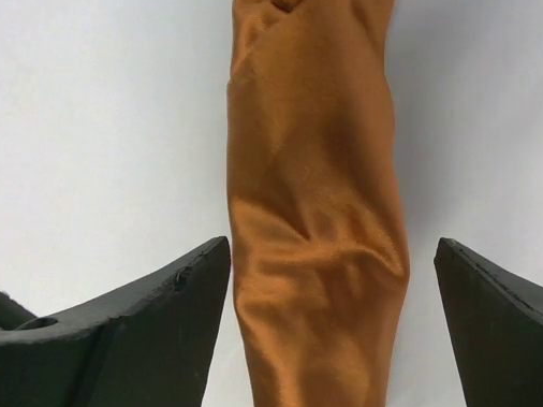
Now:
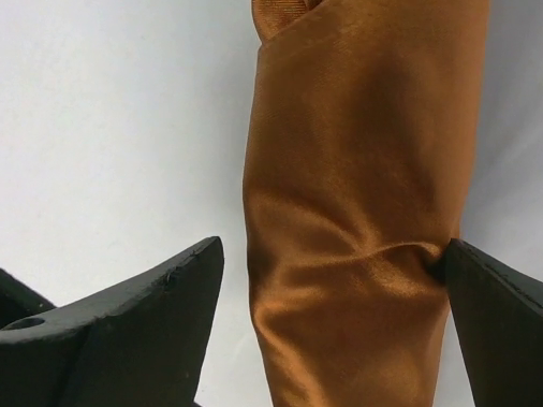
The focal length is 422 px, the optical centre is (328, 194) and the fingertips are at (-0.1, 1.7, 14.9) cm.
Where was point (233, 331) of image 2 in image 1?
[223, 345]
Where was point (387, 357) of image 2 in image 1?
[348, 350]
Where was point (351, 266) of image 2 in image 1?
[314, 268]
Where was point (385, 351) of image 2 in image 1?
[346, 345]
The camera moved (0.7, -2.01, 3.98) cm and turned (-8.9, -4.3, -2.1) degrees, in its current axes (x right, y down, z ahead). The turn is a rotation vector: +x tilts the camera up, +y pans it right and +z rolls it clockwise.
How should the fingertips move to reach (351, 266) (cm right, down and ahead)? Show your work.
Same point in image 1: (314, 268)
Lens distortion: small
Without the rotation = (314, 268) rotated by (8.9, 4.3, 2.1) degrees = (344, 202)
Disparity in y = 202 − 266 = -64 px
Pixels from centre = 202 − 194 = 8 px
Depth = (focal length × move down − pixels from centre × move ahead) / disparity = (422 × (-2.01) − 8 × 3.98) / (-64) = (-848.22 − 31.84) / (-64) = -880.06 / (-64) = 13.8 cm
Right of the camera = (x − centre x) × depth / focal length = (351 − 328) × 13.8 / 422 = 0.8 cm
Down from the camera = (y − centre y) × depth / focal length = (266 − 194) × 13.8 / 422 = 2.4 cm
Offset = (right, down, depth) − fingertips = (0.8, 2.4, 13.8) − (-0.1, 1.7, 14.9) = (0.9, 0.7, -1.1) cm
Between the fingers? yes
